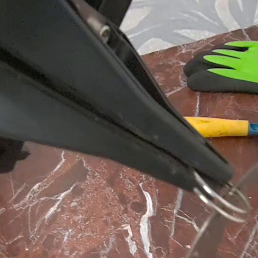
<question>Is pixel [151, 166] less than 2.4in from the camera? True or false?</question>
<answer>False</answer>
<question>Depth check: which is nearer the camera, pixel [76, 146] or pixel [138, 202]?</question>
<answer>pixel [76, 146]</answer>
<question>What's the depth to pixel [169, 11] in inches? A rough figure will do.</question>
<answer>24</answer>
